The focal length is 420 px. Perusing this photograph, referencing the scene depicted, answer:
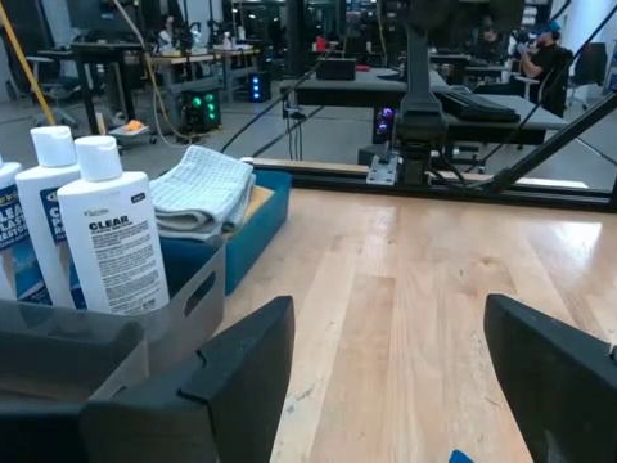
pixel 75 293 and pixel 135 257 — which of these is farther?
pixel 75 293

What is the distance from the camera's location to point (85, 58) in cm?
380.2

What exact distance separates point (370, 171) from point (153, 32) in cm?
420.7

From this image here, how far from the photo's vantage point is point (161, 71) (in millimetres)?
4526

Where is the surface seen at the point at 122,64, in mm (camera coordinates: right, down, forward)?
(-1733, -1563, 4085)

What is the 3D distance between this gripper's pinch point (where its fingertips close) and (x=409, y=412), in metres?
0.241

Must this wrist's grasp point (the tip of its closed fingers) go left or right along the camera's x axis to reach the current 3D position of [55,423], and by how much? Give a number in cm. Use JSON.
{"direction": "left", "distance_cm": 4.2}

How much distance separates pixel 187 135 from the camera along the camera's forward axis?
468.4 centimetres

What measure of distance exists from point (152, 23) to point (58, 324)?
15.202 feet

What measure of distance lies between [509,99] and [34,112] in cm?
573.5

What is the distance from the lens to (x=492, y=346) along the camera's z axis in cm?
9.7

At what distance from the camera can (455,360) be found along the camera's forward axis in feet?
1.177

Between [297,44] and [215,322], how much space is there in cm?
97.9

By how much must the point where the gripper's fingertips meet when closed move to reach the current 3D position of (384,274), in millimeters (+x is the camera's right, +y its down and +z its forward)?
(72, 32, 390)

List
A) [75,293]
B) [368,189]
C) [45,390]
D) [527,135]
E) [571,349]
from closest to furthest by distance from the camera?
1. [571,349]
2. [45,390]
3. [75,293]
4. [368,189]
5. [527,135]

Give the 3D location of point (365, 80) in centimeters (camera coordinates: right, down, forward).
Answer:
(15.8, -41.5, 113.8)

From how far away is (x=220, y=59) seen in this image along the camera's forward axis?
5383mm

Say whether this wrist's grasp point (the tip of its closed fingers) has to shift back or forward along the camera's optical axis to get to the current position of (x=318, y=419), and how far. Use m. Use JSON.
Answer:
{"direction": "forward", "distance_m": 0.201}

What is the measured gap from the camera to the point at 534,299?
1.441ft

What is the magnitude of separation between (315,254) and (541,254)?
12.07 inches

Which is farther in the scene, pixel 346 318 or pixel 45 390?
pixel 346 318

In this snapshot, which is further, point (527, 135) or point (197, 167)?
point (527, 135)

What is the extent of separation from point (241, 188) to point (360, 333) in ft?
0.861

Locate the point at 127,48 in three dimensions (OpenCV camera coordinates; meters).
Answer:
(-1.613, -1.647, 3.907)

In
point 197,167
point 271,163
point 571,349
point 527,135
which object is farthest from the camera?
point 527,135

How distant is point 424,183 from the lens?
0.740 meters

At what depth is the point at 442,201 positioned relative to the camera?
71.7 centimetres
